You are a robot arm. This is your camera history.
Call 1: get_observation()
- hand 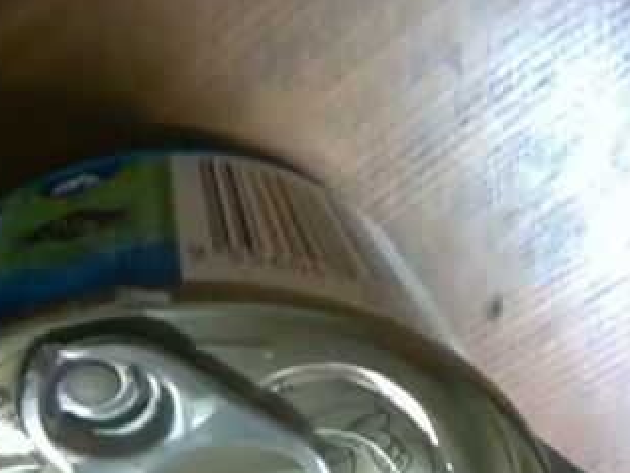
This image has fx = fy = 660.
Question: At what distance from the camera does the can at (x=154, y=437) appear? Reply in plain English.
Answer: In this image, the depth of the can at (x=154, y=437) is roughly 0.060 meters.

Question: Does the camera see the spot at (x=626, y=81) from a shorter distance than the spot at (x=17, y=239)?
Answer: no

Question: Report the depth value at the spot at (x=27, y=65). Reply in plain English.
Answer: The distance between the lens and the spot at (x=27, y=65) is 0.069 meters.

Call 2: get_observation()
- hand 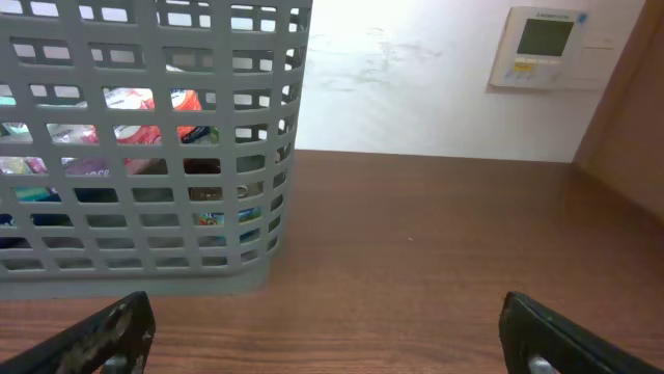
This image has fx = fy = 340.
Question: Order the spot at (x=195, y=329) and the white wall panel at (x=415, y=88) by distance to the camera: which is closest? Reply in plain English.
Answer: Between the spot at (x=195, y=329) and the white wall panel at (x=415, y=88), the lens is nearest to the spot at (x=195, y=329).

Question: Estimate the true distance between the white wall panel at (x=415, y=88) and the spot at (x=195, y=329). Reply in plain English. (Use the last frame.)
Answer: Measured point to point, the white wall panel at (x=415, y=88) and the spot at (x=195, y=329) are 0.490 meters apart.

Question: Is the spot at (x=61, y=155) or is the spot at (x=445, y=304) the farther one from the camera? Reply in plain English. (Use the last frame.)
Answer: Ranking the spot at (x=61, y=155) and the spot at (x=445, y=304) by depth, the farther comes out as the spot at (x=445, y=304).

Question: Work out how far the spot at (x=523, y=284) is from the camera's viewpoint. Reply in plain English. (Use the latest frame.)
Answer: The camera sees the spot at (x=523, y=284) at a depth of 0.358 meters.

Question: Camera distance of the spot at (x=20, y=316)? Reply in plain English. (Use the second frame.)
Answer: Measured from the camera, the spot at (x=20, y=316) is 0.274 meters away.

